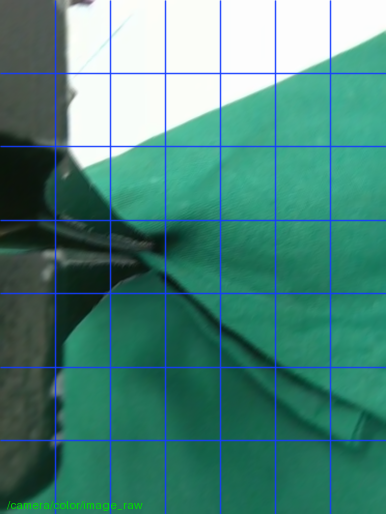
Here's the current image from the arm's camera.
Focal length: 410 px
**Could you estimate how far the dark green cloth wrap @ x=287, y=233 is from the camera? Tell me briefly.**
Roughly 14.1 cm.

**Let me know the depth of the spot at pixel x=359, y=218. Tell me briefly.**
About 13.2 cm from the camera.

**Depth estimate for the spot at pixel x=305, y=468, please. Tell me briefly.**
Close to 9.8 cm.

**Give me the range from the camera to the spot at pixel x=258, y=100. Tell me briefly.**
19.3 cm.

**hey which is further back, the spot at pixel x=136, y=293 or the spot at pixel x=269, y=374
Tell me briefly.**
It would be the spot at pixel x=136, y=293.

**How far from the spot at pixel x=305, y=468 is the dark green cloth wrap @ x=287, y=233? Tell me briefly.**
Roughly 7.4 cm.

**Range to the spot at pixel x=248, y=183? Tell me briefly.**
Close to 16.0 cm.

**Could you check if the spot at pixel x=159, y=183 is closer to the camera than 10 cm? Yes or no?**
no

